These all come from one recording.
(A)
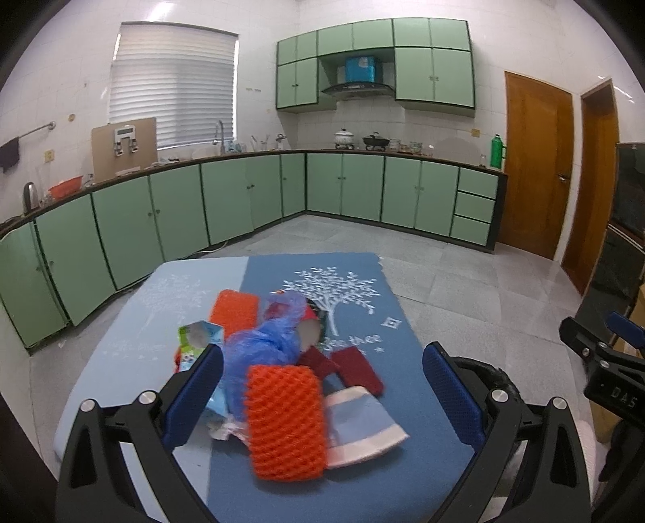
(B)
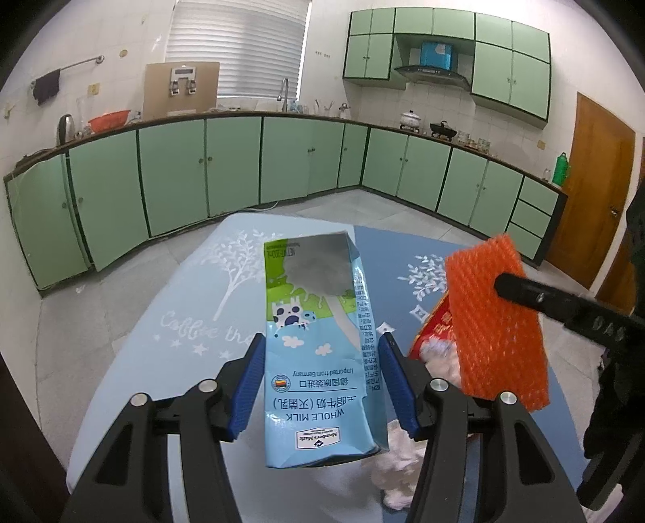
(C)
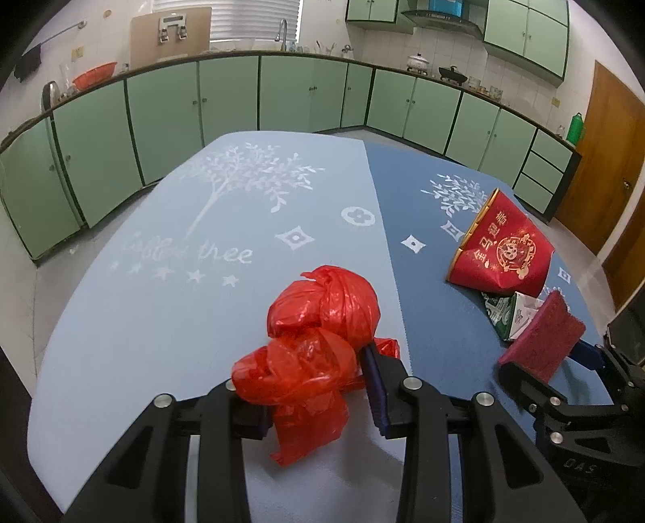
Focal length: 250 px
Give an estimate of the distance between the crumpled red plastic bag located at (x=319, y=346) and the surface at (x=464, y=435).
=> About 6.0 centimeters
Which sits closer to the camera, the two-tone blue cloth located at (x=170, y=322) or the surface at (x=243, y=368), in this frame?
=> The surface at (x=243, y=368)
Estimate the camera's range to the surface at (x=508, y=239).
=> About 16.4 centimeters
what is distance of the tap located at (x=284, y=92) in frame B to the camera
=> About 184.9 centimeters
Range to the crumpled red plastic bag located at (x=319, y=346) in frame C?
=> About 8.1 centimeters
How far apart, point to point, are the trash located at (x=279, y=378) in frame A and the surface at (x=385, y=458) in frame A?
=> About 14.2 centimeters
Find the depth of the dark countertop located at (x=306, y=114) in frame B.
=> About 172.2 centimeters
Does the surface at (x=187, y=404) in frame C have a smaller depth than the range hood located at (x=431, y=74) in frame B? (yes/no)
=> Yes
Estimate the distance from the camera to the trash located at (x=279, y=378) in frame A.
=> About 19.3 centimeters
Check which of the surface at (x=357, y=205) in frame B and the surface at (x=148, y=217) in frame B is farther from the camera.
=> The surface at (x=357, y=205) in frame B
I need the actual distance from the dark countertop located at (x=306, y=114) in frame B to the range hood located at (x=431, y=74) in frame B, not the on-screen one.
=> About 138.1 centimeters
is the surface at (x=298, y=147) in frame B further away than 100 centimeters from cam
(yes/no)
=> Yes
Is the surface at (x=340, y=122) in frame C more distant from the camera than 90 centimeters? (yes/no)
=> Yes
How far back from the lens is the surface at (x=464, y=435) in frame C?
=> About 5.5 centimeters
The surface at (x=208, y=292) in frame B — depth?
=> About 29.4 centimeters
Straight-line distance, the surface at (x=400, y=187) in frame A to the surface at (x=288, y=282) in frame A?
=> About 201.8 centimeters
